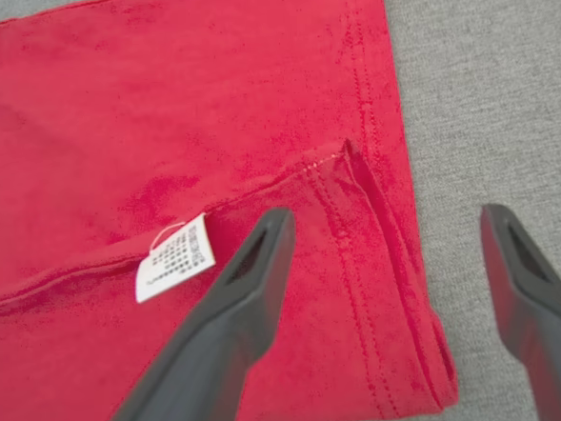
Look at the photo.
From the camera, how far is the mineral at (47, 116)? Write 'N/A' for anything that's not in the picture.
N/A
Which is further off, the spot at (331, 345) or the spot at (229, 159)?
the spot at (229, 159)
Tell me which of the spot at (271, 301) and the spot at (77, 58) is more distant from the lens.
the spot at (77, 58)
